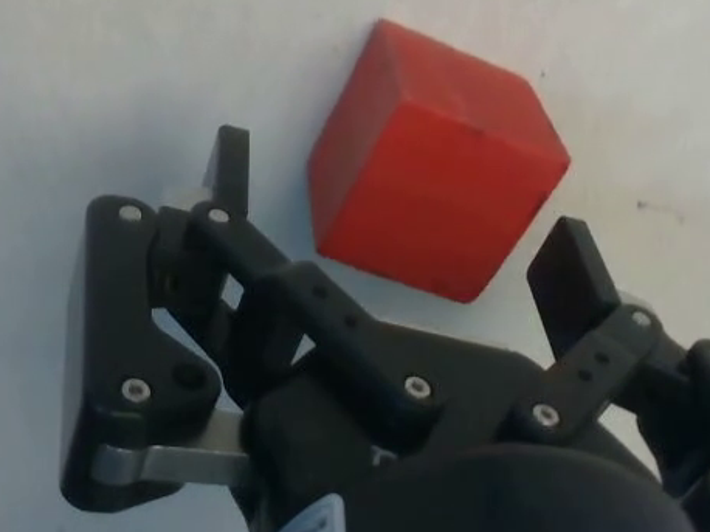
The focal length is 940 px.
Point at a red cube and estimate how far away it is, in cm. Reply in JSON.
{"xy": [437, 163], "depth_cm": 23.0}
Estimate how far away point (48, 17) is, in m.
0.258
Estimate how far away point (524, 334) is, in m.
0.331
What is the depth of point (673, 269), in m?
0.315
